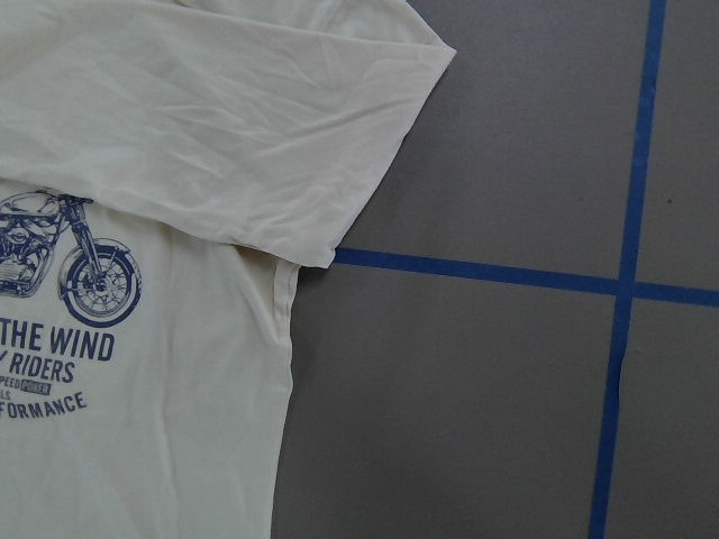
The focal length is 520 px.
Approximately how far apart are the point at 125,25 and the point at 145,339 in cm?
19.9

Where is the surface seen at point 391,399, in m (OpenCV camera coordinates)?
(0.019, 0.081, 0.321)

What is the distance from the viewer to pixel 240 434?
12.60 inches

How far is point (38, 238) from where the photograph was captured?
32.3 cm

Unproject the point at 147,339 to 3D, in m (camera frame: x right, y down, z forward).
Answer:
(-0.131, 0.044, 0.318)

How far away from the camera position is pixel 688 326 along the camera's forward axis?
31.8 cm

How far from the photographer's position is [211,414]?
32.0cm

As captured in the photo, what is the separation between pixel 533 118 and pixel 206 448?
288mm

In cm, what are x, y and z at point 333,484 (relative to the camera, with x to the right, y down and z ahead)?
(-1.7, 13.4, 32.1)

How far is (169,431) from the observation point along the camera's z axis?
0.317 meters

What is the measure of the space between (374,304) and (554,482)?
155 mm

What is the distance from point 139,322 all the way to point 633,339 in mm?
303

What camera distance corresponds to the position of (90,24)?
329mm

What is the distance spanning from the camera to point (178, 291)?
320 millimetres

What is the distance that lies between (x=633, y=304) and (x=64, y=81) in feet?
1.251

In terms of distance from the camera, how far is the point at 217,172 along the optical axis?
1.055ft

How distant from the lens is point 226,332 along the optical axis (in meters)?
0.320

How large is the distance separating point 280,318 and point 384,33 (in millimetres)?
190
